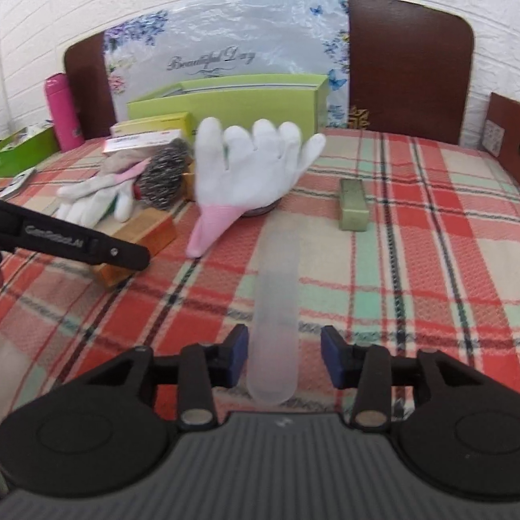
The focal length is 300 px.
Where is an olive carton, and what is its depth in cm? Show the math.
Pixel: (355, 204)
Edges: (338, 205), (367, 204)
Span in pixels = √((367 − 338)² + (205 − 204)²) = 29 px
Actual span ≈ 2.6 cm
Depth = focal length × actual span ÷ span in pixels = 300 × 2.6 ÷ 29 = 26.9 cm
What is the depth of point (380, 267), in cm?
22.4
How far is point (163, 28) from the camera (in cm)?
39.7
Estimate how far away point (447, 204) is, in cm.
29.1
